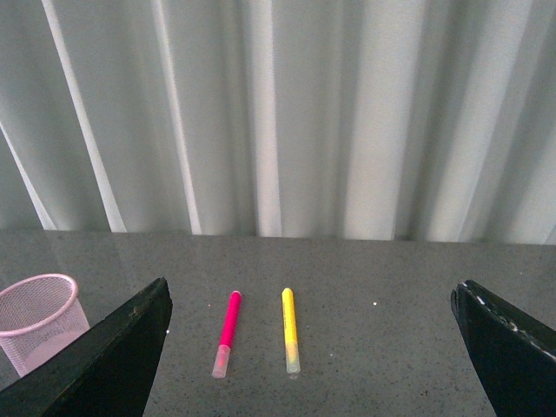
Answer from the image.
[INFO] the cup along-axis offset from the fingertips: 208 mm
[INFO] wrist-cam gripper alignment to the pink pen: 75 mm to the left; 287 mm down
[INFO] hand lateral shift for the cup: 293 mm to the left
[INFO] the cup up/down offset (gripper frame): 222 mm down
